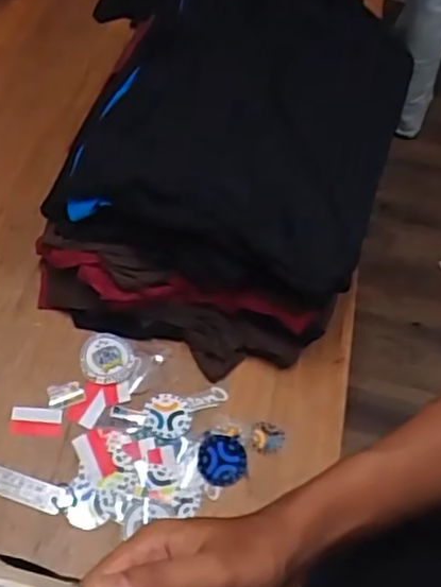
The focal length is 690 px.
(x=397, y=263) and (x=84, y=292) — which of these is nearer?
(x=84, y=292)

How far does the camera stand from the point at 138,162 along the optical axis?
785mm

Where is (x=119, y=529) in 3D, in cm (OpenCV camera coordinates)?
(-10.7, 24.8, 71.9)

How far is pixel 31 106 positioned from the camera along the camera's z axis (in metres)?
1.002

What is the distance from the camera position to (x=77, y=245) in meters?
0.771

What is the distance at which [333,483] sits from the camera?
43.4 centimetres

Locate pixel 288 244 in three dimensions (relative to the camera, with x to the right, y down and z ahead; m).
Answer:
(0.072, -0.052, 0.746)

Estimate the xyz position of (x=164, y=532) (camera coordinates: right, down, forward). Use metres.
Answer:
(-0.032, 0.136, 0.389)

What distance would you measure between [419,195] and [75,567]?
5.383 feet

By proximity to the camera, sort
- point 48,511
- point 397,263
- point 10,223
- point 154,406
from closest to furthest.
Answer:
point 48,511
point 154,406
point 10,223
point 397,263

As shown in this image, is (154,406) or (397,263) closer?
(154,406)

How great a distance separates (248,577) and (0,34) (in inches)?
36.69

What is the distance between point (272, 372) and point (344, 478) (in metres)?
0.396

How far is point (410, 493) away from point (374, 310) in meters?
1.415

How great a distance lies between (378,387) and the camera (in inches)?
67.38

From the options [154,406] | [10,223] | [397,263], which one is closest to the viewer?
[154,406]

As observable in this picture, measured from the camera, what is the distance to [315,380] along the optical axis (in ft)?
2.702

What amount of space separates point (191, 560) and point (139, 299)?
45.3 cm

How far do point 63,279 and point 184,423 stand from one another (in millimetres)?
221

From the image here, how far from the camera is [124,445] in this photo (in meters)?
0.761

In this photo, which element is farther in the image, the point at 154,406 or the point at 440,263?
the point at 440,263

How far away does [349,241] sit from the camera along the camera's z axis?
759 mm

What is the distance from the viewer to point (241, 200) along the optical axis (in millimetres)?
745
